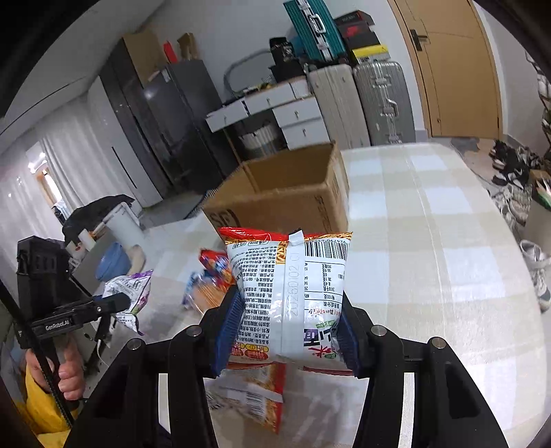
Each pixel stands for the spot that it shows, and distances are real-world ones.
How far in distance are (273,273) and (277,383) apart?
0.144 metres

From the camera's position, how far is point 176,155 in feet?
7.780

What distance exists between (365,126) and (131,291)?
196.0cm

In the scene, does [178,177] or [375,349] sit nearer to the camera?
[375,349]

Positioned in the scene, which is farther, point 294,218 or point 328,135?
point 328,135

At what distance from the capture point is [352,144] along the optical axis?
1.743 meters

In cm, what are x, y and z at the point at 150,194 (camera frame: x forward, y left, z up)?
(310.5, 237.8, 80.0)

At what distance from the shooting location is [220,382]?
0.501ft

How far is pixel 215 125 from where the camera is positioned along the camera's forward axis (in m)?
1.913

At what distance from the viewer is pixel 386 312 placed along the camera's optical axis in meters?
0.208

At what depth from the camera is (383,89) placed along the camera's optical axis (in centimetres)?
129.9

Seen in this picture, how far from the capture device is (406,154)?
46.6 centimetres

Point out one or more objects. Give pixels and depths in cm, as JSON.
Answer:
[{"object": "orange packet", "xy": [289, 275], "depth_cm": 10.6}]

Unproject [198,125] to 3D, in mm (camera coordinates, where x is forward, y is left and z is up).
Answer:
(1966, 981, 1278)

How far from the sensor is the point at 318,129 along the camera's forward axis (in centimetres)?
174.2

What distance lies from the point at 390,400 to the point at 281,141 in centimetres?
230.5

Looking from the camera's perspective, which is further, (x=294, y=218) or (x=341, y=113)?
(x=341, y=113)

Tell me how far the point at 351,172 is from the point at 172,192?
126.35 inches
